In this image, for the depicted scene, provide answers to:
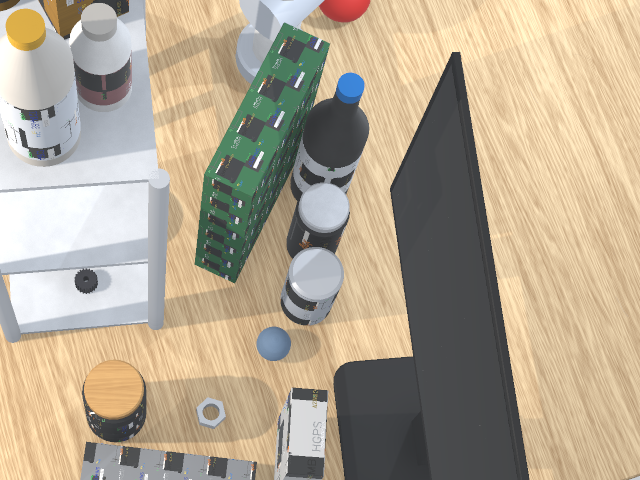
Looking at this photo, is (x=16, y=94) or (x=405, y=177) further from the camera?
(x=405, y=177)

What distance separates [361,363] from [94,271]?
13.90 inches

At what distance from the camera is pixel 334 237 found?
1652 mm

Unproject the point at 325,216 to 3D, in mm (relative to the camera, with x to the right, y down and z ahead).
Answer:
(7, -28, 1626)

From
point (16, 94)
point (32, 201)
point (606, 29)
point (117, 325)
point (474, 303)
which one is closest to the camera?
point (16, 94)

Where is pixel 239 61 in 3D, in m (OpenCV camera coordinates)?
(-0.106, -0.236, 1.811)

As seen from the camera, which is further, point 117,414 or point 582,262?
point 582,262

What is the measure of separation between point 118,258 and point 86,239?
40 mm

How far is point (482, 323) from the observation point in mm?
1295

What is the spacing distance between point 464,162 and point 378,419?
18.93 inches

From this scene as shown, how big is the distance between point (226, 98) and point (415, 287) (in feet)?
1.371

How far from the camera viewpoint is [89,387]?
1.533 m

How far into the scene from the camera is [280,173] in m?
1.655

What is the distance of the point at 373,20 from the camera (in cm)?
188.5

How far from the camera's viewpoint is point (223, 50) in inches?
72.57

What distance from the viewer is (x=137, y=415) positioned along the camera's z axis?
1.561 metres

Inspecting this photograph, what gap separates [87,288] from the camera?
1687 mm

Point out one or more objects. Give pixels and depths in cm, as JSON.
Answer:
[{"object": "gear", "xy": [87, 277], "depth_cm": 169.6}, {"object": "nut", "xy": [210, 422], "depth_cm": 165.9}]
